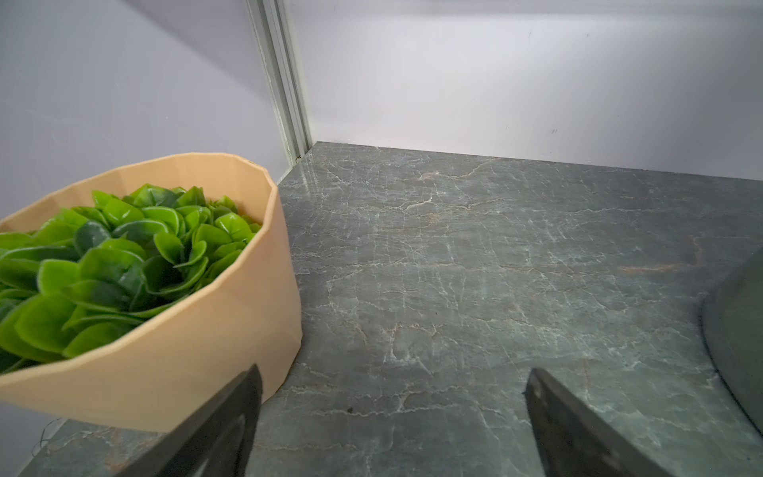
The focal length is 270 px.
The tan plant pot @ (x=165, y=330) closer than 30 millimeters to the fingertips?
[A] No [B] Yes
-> A
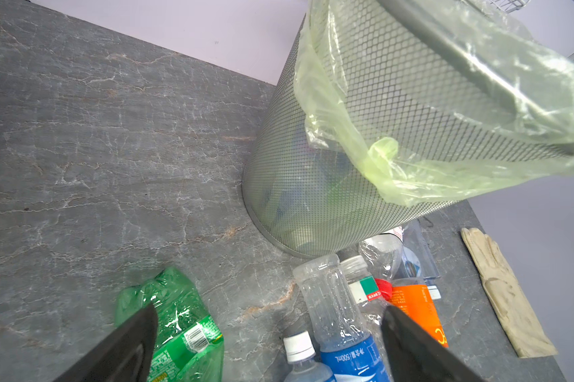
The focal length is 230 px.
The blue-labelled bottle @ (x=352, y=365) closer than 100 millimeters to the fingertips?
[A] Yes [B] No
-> B
